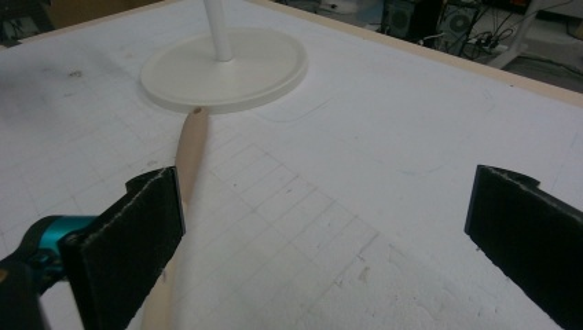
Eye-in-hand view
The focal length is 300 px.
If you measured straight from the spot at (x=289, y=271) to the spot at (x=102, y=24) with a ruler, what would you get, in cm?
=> ~57.7 cm
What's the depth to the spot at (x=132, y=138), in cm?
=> ~28.8 cm
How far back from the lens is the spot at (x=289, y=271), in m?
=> ~0.182 m
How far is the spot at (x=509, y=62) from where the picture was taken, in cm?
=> ~170.3 cm
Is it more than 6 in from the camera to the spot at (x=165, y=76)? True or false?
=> true
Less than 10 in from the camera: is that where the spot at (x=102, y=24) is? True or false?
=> false
